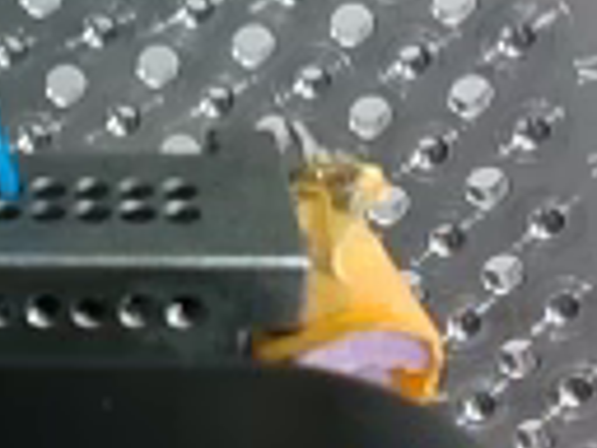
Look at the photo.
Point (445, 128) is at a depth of 0.324 meters.
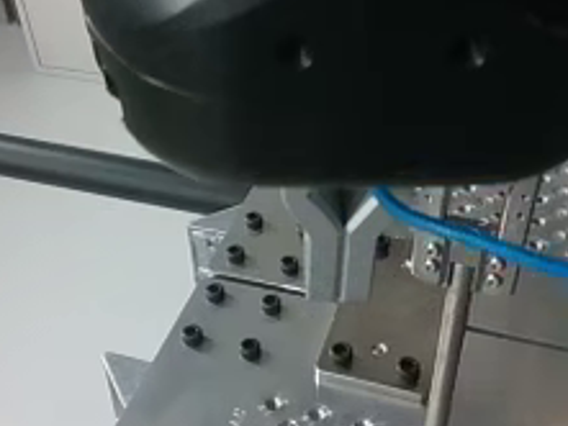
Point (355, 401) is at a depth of 0.340 meters.
